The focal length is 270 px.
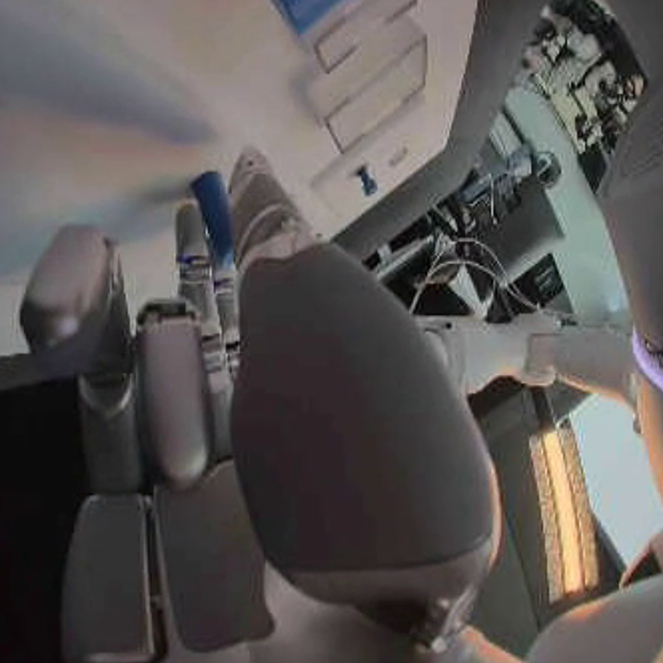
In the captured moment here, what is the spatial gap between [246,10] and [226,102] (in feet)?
0.117

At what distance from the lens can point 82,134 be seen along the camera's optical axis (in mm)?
58

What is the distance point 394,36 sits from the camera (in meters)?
0.096

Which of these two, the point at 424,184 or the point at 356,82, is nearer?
the point at 356,82

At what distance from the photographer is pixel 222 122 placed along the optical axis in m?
0.101

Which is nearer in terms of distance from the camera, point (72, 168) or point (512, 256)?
point (72, 168)

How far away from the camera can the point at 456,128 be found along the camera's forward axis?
27.5 centimetres

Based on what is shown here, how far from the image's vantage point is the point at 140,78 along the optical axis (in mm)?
60

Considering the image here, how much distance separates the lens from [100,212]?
92 mm

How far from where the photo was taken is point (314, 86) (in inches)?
4.33

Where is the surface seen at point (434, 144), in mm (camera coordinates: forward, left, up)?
(271, -125, 168)

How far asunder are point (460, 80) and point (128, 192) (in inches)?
10.13

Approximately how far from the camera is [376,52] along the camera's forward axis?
101 mm

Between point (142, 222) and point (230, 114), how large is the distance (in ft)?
0.228

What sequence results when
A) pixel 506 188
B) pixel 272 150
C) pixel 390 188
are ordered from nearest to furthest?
pixel 272 150
pixel 390 188
pixel 506 188

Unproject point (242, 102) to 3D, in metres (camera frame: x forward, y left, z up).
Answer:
(0.099, 0.038, 0.083)

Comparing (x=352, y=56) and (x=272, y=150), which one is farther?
(x=272, y=150)

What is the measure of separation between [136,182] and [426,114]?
230 millimetres

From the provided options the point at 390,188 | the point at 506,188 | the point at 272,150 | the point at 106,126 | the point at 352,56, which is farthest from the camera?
the point at 506,188

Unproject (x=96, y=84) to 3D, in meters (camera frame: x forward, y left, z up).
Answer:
(0.049, 0.075, 0.063)

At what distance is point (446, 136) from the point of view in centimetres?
27.2

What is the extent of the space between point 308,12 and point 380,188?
25.6cm

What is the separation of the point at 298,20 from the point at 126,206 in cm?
10.7
